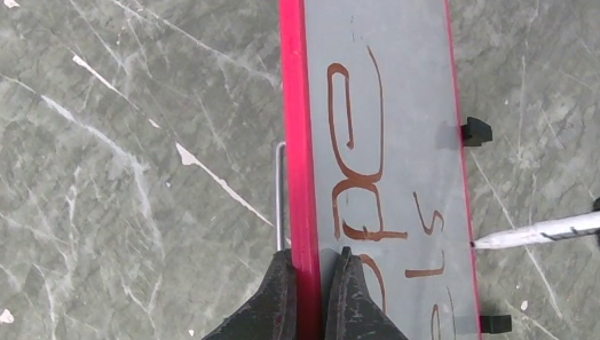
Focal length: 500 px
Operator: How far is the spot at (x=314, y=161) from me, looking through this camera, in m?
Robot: 0.132m
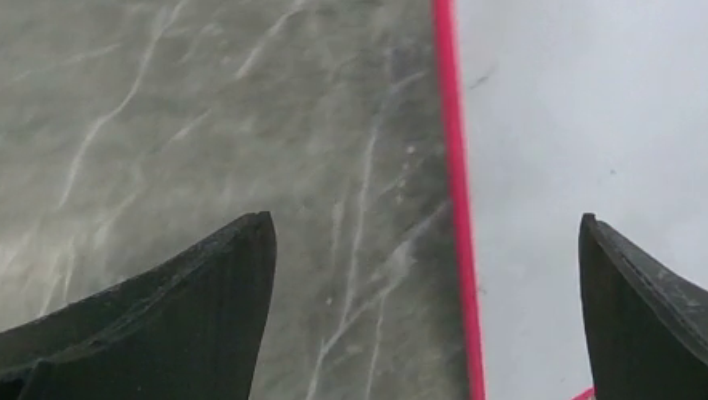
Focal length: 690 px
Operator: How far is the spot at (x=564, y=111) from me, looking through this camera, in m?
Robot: 0.278m
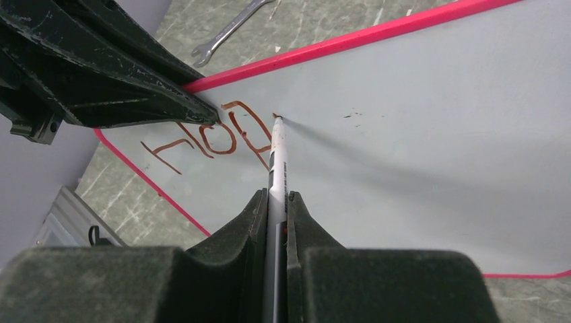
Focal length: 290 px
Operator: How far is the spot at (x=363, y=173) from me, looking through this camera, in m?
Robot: 0.214m
